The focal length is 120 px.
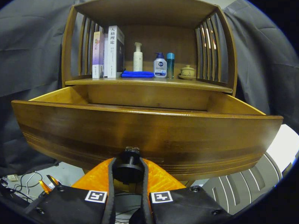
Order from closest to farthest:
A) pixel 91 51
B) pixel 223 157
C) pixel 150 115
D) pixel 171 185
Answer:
1. pixel 171 185
2. pixel 150 115
3. pixel 223 157
4. pixel 91 51

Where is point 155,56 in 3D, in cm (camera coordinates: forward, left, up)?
(59.6, -4.2, 34.1)

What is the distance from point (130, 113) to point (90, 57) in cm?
48.1

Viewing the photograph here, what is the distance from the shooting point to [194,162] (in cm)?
15.6

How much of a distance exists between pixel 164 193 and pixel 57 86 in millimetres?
998

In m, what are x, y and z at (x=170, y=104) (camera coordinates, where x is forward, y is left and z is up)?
(0.454, -0.080, 0.030)

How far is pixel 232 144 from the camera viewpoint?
14.6 centimetres

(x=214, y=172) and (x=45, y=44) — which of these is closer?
(x=214, y=172)

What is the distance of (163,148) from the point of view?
0.146m

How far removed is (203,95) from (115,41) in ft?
1.372

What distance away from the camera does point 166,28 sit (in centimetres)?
53.5

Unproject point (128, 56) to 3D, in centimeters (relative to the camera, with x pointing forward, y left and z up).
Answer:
(59.5, 10.6, 34.5)

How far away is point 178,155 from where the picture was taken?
0.150m

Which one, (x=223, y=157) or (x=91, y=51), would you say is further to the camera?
(x=91, y=51)

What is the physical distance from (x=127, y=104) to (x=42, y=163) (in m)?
1.037

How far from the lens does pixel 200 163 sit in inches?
6.17

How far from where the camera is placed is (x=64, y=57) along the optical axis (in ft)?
0.960

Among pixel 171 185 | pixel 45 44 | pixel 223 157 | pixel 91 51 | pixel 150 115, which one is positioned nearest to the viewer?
pixel 171 185

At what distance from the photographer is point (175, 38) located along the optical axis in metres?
0.556

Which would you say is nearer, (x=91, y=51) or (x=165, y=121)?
(x=165, y=121)

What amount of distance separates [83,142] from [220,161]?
211mm

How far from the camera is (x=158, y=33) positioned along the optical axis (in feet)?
1.802

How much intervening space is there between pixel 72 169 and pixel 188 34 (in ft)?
4.567
